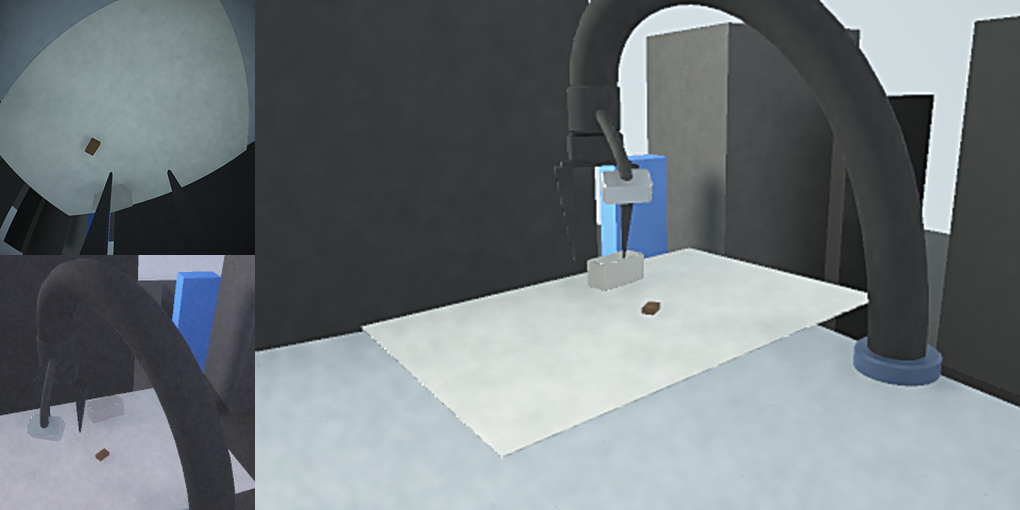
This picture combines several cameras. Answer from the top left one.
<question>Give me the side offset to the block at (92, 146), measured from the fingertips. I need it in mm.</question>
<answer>left by 72 millimetres</answer>
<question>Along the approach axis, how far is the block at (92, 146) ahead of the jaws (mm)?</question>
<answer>77 millimetres</answer>
